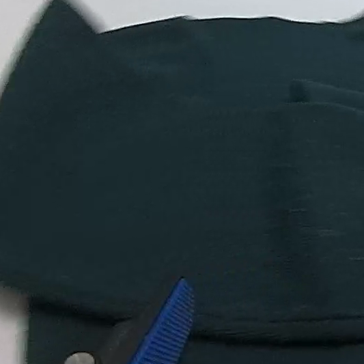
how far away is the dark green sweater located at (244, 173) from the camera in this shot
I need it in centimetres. ~17.9 centimetres
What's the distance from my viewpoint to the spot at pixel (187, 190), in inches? ~7.0 inches
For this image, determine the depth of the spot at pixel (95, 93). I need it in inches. ~8.3 inches
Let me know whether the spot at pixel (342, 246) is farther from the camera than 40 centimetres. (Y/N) N
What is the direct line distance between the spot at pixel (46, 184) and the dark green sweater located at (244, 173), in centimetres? ~8.8 centimetres
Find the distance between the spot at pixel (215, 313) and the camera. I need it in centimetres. ~14.6 centimetres
